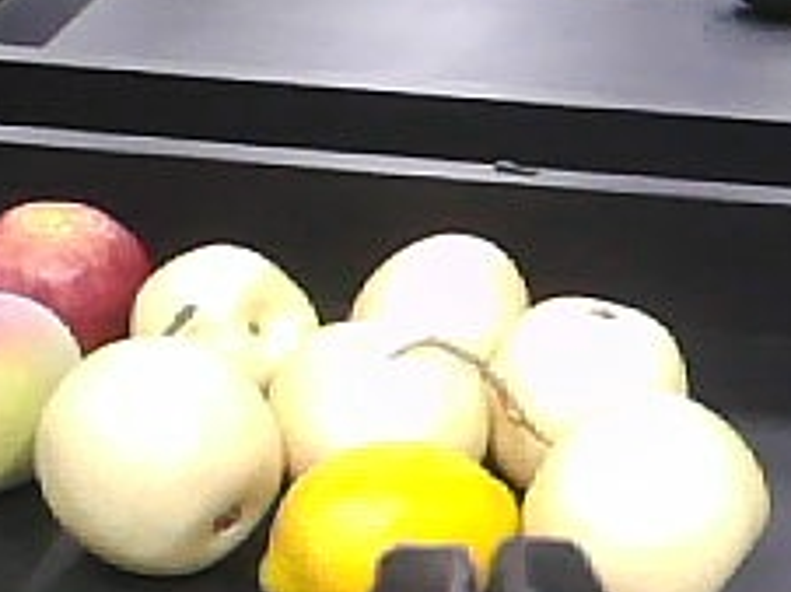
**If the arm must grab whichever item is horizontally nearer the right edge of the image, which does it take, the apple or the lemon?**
the lemon

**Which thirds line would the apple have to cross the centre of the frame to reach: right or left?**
right

